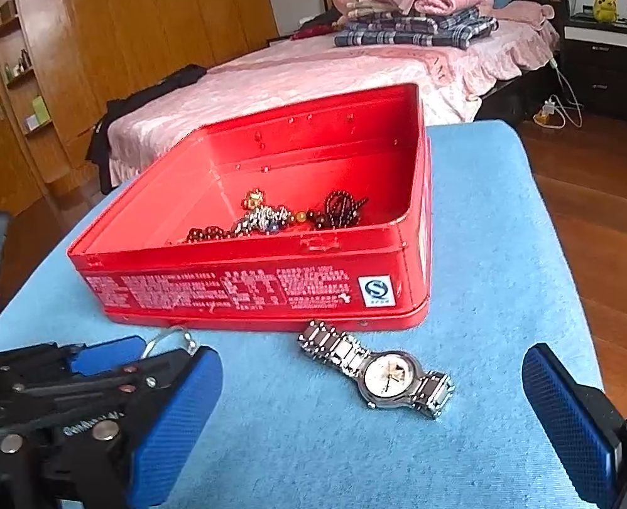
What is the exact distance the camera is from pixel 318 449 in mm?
159

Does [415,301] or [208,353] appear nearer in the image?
[208,353]

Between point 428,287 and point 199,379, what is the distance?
0.456 feet

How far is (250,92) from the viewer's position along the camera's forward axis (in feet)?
3.478

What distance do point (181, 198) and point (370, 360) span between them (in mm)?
275

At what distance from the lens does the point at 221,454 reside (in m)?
0.168

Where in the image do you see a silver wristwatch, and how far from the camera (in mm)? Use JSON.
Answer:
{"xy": [382, 372], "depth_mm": 174}

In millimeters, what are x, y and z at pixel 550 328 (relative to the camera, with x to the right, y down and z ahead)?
(117, 39, 166)

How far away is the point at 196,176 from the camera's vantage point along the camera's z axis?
399 millimetres

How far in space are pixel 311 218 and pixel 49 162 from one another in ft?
11.086

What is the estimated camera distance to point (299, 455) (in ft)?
0.523

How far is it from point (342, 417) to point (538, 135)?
64.62 inches

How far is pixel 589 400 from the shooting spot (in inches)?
2.64

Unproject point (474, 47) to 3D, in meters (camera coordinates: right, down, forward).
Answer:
(0.542, -0.730, 1.127)

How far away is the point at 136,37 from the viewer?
8.581 feet

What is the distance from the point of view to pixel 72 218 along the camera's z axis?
7.635ft

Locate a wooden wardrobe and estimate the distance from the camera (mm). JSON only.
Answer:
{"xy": [90, 32], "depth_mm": 2338}

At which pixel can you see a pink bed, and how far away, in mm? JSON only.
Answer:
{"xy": [310, 76], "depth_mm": 1051}

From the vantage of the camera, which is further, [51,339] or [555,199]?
[555,199]

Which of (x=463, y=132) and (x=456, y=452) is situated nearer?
(x=456, y=452)
